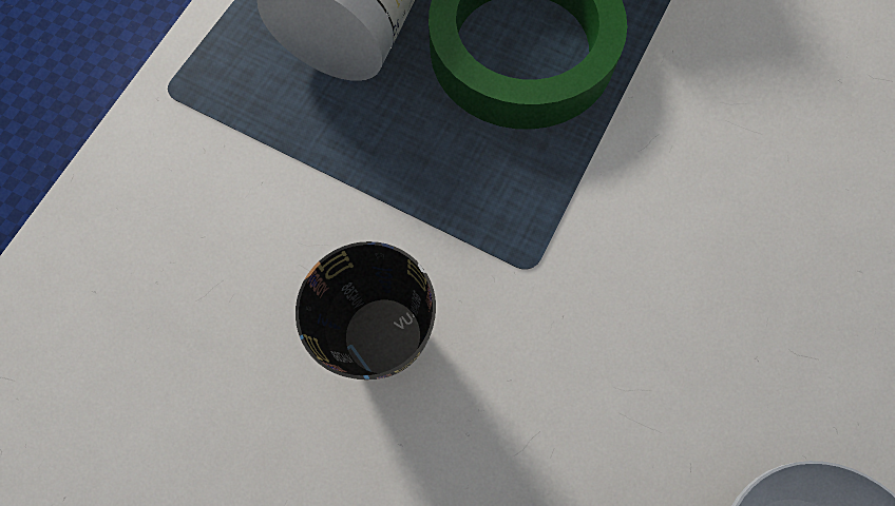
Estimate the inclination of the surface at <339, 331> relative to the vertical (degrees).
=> 9
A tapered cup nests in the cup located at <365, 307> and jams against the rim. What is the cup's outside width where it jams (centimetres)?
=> 5.1
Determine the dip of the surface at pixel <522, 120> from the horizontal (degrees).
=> 90
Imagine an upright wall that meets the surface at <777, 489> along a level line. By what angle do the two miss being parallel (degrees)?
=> 48
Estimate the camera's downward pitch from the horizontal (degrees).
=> 71
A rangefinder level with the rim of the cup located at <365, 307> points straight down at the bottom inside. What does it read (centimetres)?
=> 5.8
